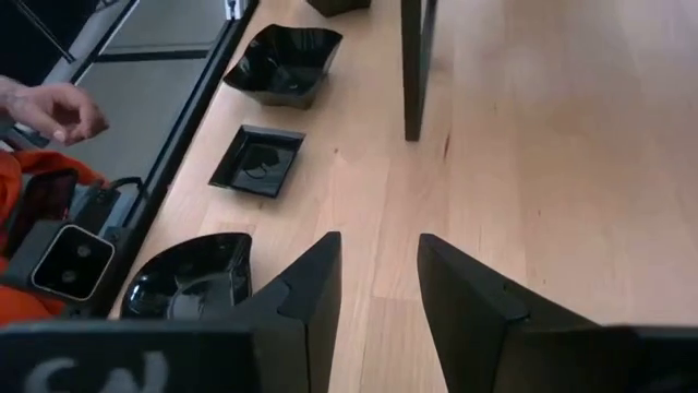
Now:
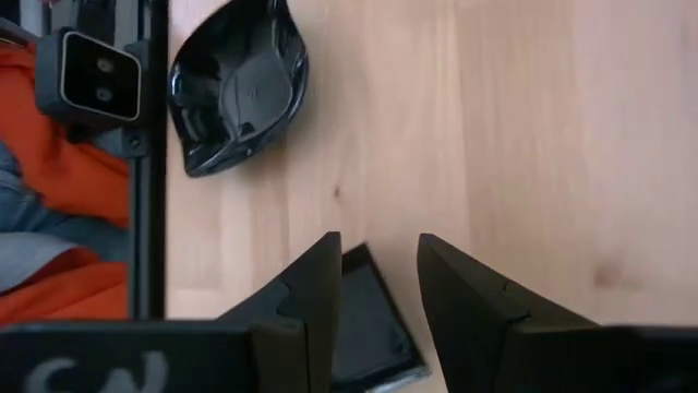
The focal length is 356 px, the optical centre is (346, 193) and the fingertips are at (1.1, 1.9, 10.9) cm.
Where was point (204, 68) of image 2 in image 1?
[164, 290]
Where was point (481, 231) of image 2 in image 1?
out of view
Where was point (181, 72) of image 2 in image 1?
[144, 285]
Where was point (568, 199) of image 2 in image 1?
out of view
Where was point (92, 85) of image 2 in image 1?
[62, 268]
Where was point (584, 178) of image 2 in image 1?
out of view
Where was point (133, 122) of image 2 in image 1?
[83, 301]
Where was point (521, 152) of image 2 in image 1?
out of view
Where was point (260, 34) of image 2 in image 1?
[219, 259]
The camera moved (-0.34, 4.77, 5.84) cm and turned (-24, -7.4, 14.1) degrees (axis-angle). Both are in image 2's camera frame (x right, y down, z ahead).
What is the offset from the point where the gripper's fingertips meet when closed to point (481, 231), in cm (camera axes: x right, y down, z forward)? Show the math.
Same point in image 1: out of view, so can't triangulate
Estimated depth ≈ 15.8 cm
Right of the camera = (x − centre x) × depth ÷ focal length = (481 − 346) × 15.8 ÷ 356 = 6.0 cm
Down from the camera = (y − centre y) × depth ÷ focal length = (231 − 193) × 15.8 ÷ 356 = 1.7 cm
From the fingertips = (right, down, depth) − fingertips = (6.0, 1.7, 15.8) − (1.1, 1.9, 10.9) = (4.9, -0.2, 4.9) cm
Between the fingers? no
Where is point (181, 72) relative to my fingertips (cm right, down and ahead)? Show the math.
Same point in image 1: (144, 285)
Lens distortion: small
Corrected for the turn = (144, 285) rotated by (24, 7.4, -14.1) degrees = (216, 171)
Shift in y = 171 − 72 = 99 px
Pixels from centre = 171 − 193 = -22 px
Depth = (focal length × move down − pixels from centre × move ahead) ÷ shift = (356 × 4.77 − (-22) × 5.84) ÷ 99 = (1698.12 − (-128.48)) ÷ 99 = 1826.6 ÷ 99 = 18.5 cm
Right of the camera ≈ -8.7 cm
Down from the camera ≈ -6.4 cm
From the fingertips = (right, down, depth) − fingertips = (-8.7, -6.4, 18.5) − (1.1, 1.9, 10.9) = (-9.8, -8.3, 7.6) cm
Between the fingers? no
